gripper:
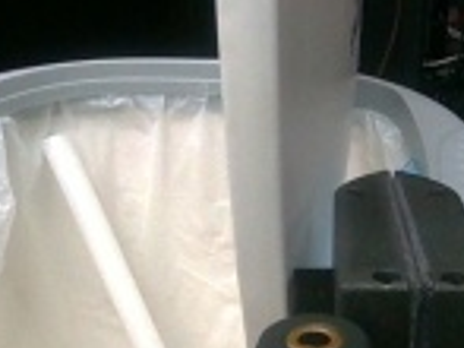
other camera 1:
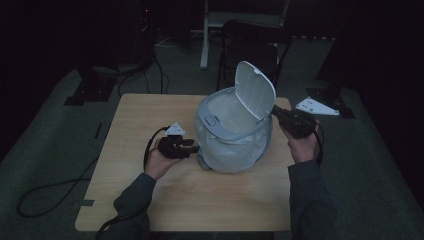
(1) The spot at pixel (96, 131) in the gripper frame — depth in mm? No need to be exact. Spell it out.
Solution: two hundred eighty-one millimetres
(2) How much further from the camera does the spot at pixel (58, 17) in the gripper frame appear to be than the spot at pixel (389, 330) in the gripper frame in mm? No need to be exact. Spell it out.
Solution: one thousand three hundred nine millimetres
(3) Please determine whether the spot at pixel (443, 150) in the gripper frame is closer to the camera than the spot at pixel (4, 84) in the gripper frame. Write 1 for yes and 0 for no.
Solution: 1
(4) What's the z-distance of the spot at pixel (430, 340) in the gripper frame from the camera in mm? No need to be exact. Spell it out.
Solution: seventy-seven millimetres
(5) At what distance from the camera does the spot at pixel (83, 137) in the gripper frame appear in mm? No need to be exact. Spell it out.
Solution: two hundred eighty millimetres
